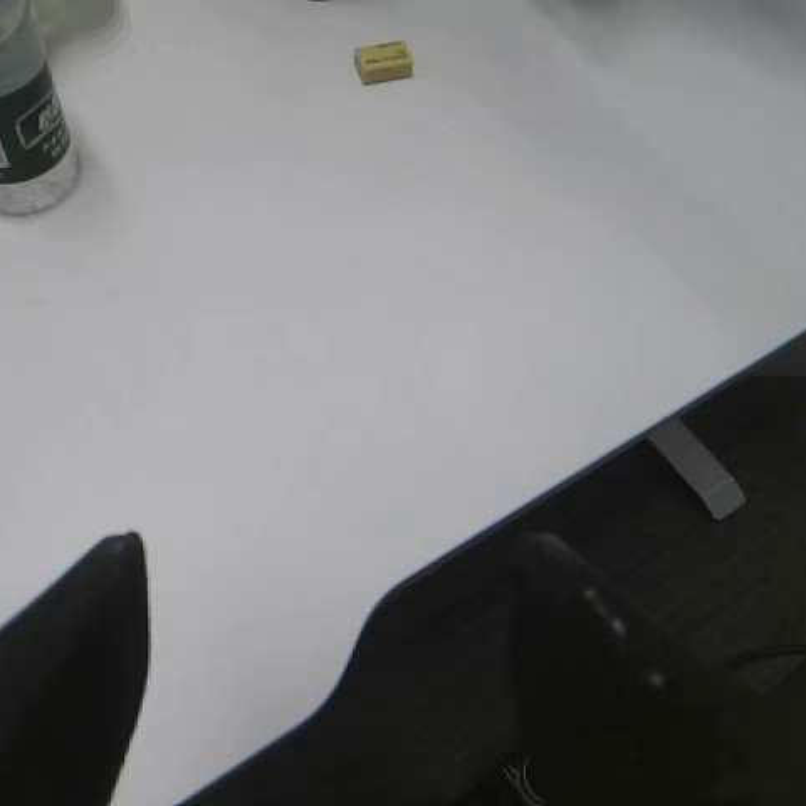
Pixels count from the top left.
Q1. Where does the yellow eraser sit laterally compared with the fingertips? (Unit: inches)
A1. 1.5 inches to the right

